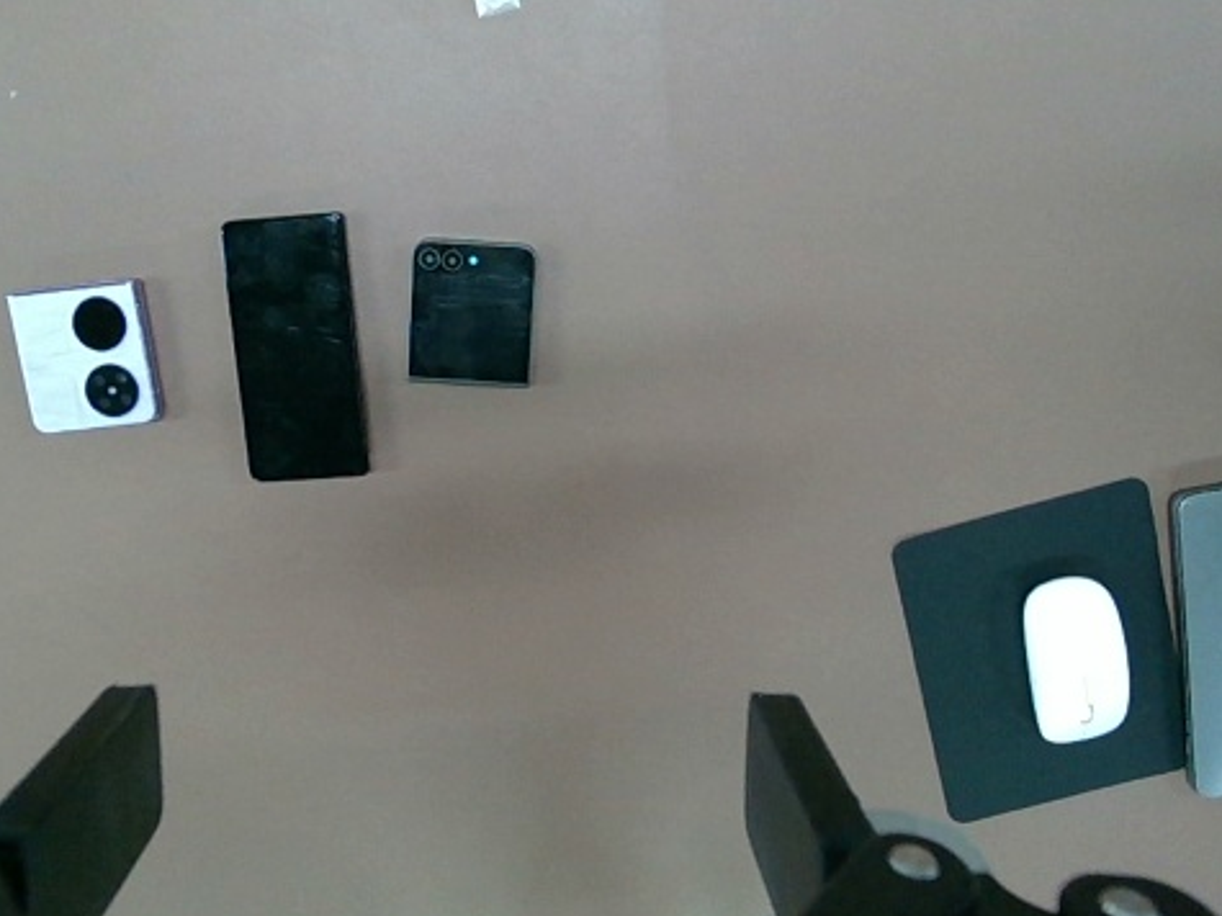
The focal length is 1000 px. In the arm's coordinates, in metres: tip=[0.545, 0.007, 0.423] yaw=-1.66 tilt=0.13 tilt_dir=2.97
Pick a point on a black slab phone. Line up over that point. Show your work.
Black slab phone: pixel (474, 286)
Going straight down, the gripper lands at: (509, 288)
Offset right in the image ≈ -0.020 m
Offset up in the image ≈ 0.002 m
Image right, in the arm's axes = (cos(yaw), sin(yaw)) = (cos(-1.66), sin(-1.66)) = (-0.089, -0.996)
Image up, in the arm's axes = (-sin(yaw), cos(yaw)) = (0.996, -0.089)
Move = offset right × image right + offset up × image up = -0.020 × (-0.089, -0.996) + 0.002 × (0.996, -0.089) = (0.004, 0.020) m
Goal = tip + move = (0.545, 0.007) + (0.004, 0.020) = (0.549, 0.027) m
Distance to move = √(0.004² + 0.020²) = 0.02040 m
Already lined up (within 0.02 m)? 0.02040 ≥ 0.02, so no
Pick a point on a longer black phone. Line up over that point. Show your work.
Longer black phone: pixel (286, 261)
Going straight down, the gripper lands at: (509, 288)
Offset right in the image ≈ -0.127 m
Offset up in the image ≈ 0.020 m
Image right, in the arm's axes = (cos(yaw), sin(yaw)) = (cos(-1.66), sin(-1.66)) = (-0.089, -0.996)
Image up, in the arm's axes = (-sin(yaw), cos(yaw)) = (0.996, -0.089)
Move = offset right × image right + offset up × image up = -0.127 × (-0.089, -0.996) + 0.020 × (0.996, -0.089) = (0.031, 0.125) m
Goal = tip + move = (0.545, 0.007) + (0.031, 0.125) = (0.576, 0.132) m
Distance to move = √(0.031² + 0.125²) = 0.129 m
Already lined up (within 0.02 m)? 0.129 ≥ 0.02, so no
